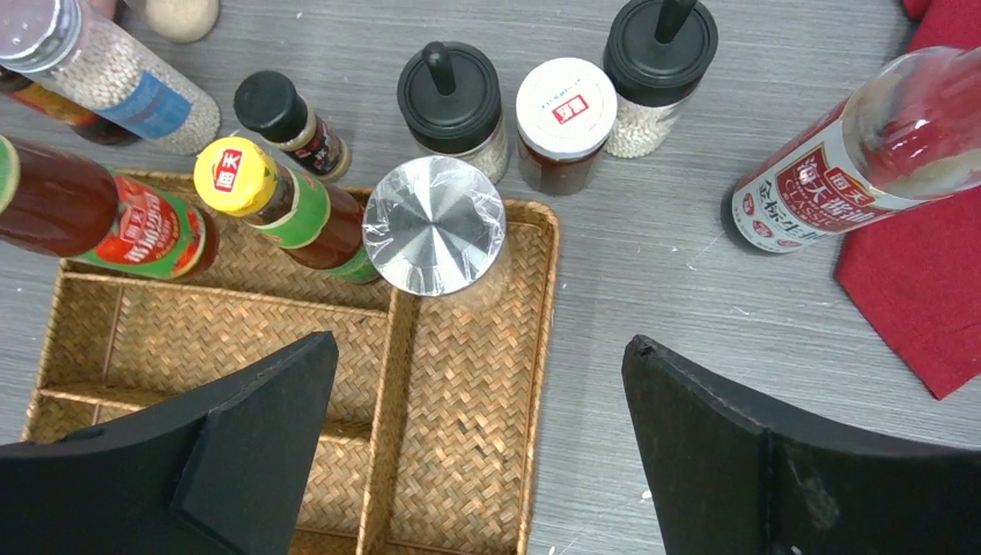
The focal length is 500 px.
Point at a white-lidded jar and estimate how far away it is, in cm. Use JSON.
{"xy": [567, 95], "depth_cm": 30.2}
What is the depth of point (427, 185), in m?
0.239
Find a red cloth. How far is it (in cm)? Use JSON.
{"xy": [907, 274], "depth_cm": 34.9}
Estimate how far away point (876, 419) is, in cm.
35.3
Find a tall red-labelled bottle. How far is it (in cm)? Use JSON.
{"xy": [884, 156], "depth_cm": 21.3}
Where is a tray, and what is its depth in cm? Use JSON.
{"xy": [420, 480], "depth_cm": 37.5}
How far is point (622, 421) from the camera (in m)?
0.369
